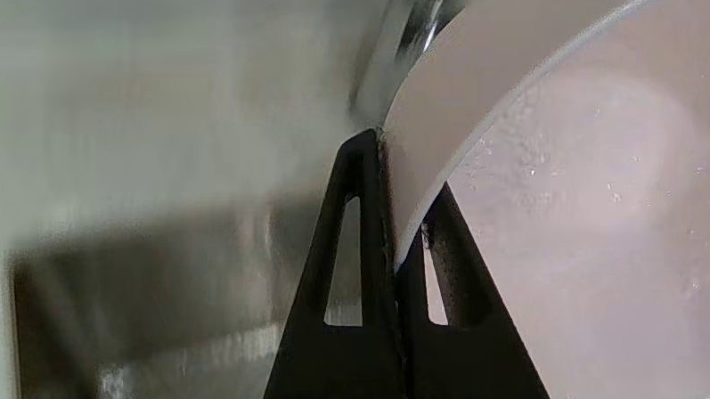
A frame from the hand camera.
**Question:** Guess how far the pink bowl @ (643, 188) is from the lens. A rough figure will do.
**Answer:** around 0.18 m

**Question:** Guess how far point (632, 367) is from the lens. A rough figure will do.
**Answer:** around 0.17 m

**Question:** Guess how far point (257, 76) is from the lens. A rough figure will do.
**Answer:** around 0.47 m

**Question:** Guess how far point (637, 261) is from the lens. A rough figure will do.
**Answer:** around 0.18 m

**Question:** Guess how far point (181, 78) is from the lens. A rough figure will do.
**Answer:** around 0.45 m

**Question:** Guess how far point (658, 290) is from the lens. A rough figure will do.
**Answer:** around 0.18 m

